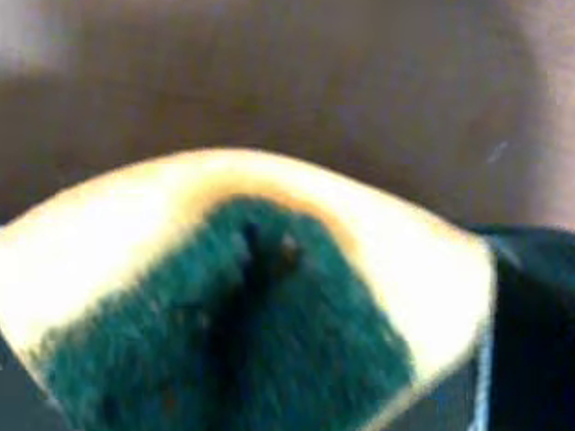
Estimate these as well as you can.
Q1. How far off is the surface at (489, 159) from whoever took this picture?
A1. about 12 cm

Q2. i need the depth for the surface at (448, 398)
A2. about 13 cm

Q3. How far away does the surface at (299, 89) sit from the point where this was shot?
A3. about 11 cm

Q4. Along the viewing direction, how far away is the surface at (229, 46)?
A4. about 11 cm

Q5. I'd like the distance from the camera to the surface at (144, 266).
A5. about 7 cm

